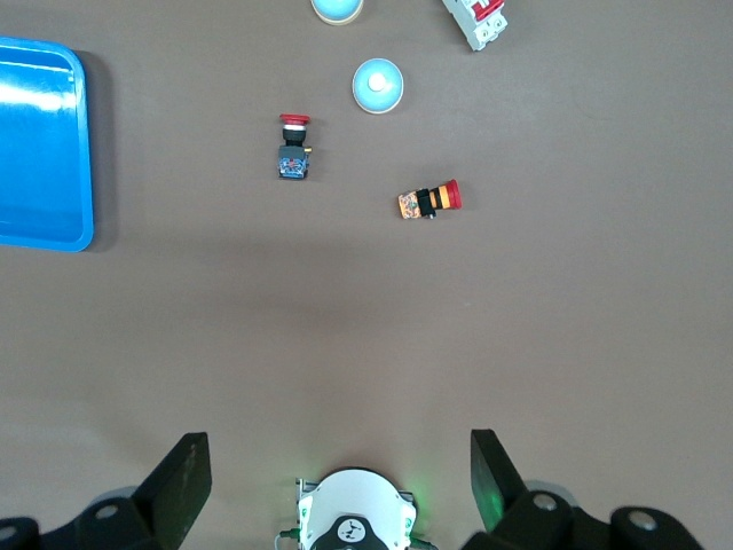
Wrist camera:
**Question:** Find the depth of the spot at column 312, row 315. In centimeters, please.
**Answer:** Depth: 63.8 centimeters.

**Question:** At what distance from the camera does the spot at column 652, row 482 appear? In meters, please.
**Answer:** The camera is 0.674 meters from the spot at column 652, row 482.

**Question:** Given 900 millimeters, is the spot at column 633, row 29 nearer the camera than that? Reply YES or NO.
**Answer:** YES

